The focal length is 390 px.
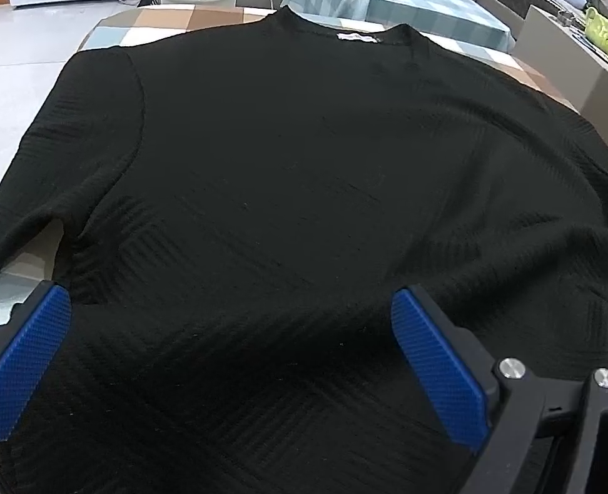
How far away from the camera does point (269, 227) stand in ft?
0.877

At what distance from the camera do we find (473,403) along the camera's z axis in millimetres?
81

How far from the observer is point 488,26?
1111mm

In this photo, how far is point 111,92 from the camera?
1.041 feet

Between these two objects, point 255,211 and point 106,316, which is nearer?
point 106,316

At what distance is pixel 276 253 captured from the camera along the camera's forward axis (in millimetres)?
256

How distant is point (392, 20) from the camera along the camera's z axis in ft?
3.512

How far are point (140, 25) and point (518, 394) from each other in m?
0.528

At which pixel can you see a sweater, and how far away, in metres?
(303,187), 0.298 metres

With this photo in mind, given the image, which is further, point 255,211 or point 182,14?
point 182,14

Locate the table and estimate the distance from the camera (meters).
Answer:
[171,22], 0.430 meters

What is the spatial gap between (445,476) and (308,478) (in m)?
0.084

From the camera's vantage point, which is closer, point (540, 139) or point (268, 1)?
point (540, 139)

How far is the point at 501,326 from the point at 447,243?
0.080 meters

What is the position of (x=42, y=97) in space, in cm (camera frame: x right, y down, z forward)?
(-87.9, -48.7, 103.6)

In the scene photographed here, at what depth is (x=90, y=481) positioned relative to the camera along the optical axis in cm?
13.9

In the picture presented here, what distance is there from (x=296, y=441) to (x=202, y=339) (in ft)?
0.254

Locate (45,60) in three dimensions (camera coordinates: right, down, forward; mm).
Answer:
(-1003, -710, 1159)

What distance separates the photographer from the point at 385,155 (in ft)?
1.140
